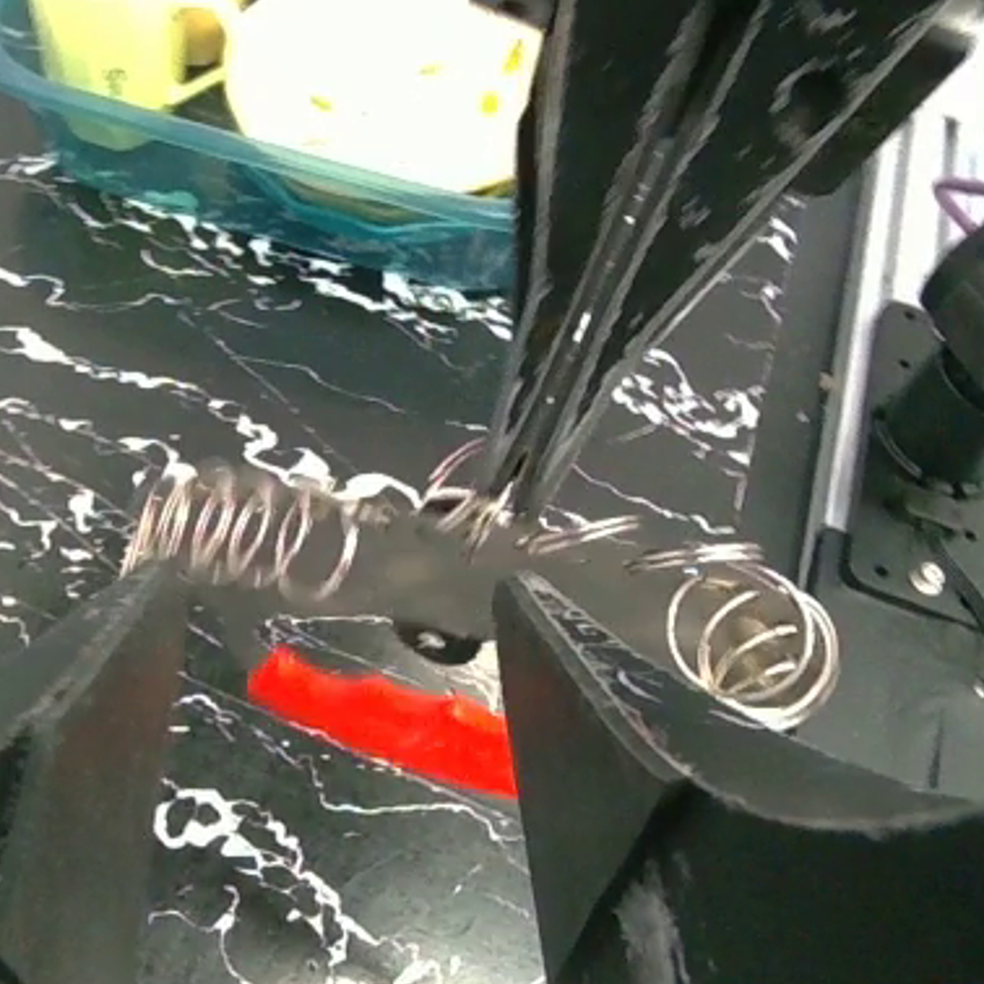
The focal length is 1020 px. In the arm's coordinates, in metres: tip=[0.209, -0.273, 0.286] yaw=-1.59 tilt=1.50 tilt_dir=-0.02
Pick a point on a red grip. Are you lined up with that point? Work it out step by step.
Red grip: pixel (436, 735)
Going straight down, the gripper lands at: (293, 959)
Error right in the picture ~ 0.031 m
Error up in the picture ~ 0.025 m
Picture right, in the arm's axes = (cos(yaw), sin(yaw)) = (cos(-1.59), sin(-1.59)) = (-0.019, -1.000)
Picture up, in the arm's axes = (-sin(yaw), cos(yaw)) = (1.000, -0.019)
Move = error right * picture right + error up * picture up = 0.031 * (-0.019, -1.000) + 0.025 * (1.000, -0.019) = (0.024, -0.031) m
Target = tip + move = (0.209, -0.273) + (0.024, -0.031) = (0.233, -0.304) m
Distance to move = sqrt(0.024**2 + (-0.031)**2) = 0.039 m
Lined up (within 0.02 m)? 0.039 >= 0.02, so no
